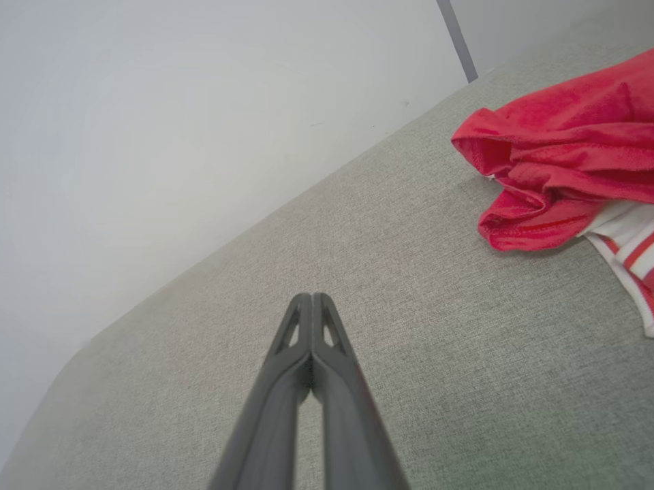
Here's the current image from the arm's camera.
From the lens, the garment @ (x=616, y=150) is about 16 cm away.
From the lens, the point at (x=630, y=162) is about 15 cm away.
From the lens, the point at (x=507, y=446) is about 15 cm away.
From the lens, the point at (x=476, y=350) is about 18 cm away.
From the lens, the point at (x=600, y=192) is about 16 cm away.
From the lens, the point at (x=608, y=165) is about 15 cm away.
